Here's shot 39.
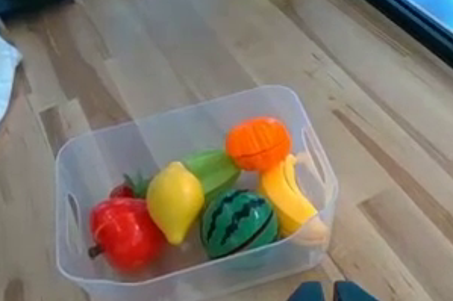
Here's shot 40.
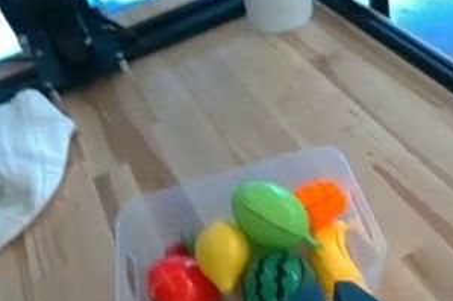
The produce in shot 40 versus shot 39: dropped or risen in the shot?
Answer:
dropped
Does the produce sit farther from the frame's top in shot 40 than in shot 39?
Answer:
yes
